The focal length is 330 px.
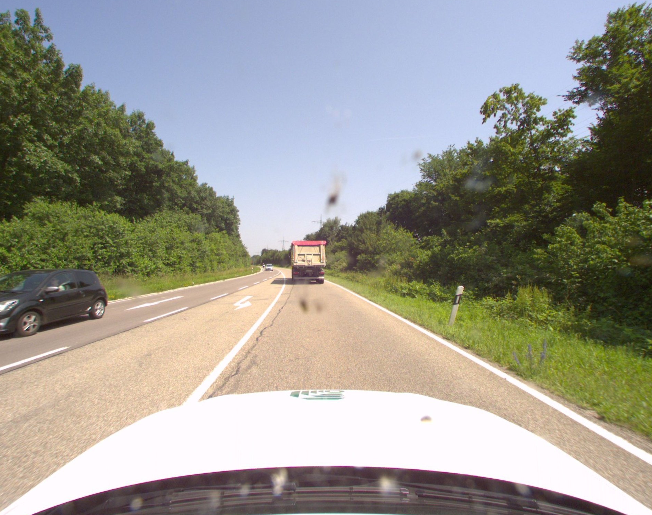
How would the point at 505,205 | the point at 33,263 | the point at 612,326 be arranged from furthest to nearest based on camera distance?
the point at 505,205
the point at 33,263
the point at 612,326

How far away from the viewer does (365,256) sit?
126 ft

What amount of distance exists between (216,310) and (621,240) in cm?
1189

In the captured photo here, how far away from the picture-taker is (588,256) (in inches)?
393

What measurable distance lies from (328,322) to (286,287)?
45.0ft

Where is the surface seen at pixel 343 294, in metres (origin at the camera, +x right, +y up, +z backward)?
(0.85, -1.89, -17.14)

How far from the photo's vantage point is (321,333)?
294 inches

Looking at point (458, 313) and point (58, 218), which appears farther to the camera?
point (58, 218)

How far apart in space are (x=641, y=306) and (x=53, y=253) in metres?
23.1

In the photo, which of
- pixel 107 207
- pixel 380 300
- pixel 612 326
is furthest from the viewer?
pixel 107 207

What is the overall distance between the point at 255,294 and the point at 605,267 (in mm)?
13799

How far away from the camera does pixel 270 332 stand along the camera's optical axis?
7.54 metres

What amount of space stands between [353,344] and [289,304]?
687cm

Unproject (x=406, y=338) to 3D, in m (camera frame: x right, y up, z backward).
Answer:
(1.62, -1.64, -6.88)

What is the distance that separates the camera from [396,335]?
23.5 feet

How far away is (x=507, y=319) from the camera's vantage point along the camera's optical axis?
828 cm

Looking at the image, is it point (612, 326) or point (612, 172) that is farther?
point (612, 172)

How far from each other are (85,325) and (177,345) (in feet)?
12.8

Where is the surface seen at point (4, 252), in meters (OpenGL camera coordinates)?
(-14.30, 0.20, -14.22)

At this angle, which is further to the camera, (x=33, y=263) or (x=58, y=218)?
(x=58, y=218)

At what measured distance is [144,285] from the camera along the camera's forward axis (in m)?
21.8

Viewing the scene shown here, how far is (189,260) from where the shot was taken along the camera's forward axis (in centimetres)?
3586

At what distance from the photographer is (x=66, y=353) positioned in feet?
18.0
